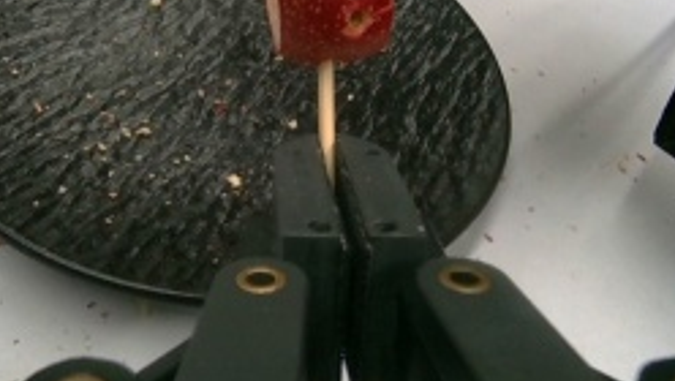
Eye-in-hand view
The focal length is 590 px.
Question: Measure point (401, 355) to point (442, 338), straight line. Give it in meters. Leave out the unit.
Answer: 0.016

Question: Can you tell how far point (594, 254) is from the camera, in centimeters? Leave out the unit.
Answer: 21.8

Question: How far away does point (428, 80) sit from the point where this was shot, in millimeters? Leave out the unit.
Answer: 231

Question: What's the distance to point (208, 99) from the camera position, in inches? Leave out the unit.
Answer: 8.0

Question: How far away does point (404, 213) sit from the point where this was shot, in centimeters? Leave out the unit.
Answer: 8.5

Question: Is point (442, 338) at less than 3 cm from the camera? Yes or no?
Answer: no

